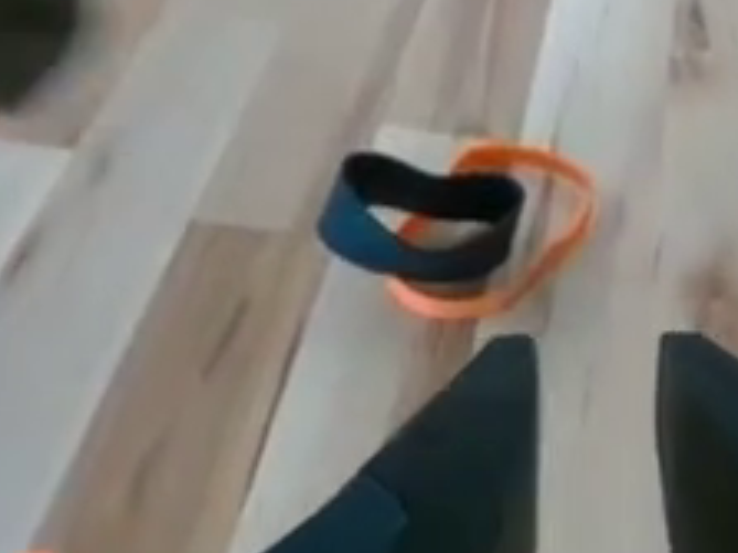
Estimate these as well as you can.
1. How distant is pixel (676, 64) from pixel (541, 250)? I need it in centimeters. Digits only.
9.7
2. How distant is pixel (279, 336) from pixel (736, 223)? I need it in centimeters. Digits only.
13.4
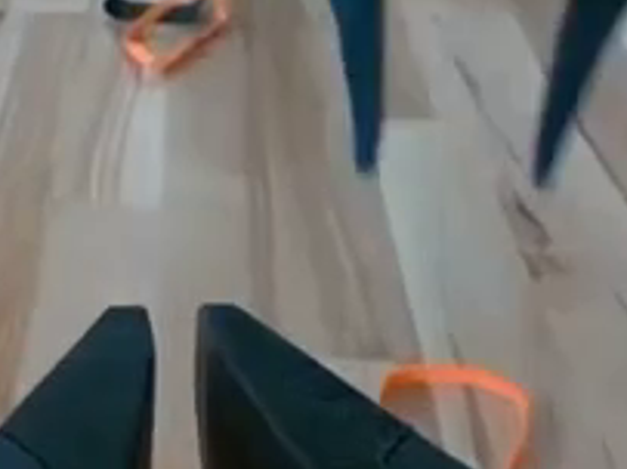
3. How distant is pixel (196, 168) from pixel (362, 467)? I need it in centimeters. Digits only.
35.3
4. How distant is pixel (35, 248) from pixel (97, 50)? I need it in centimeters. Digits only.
15.6
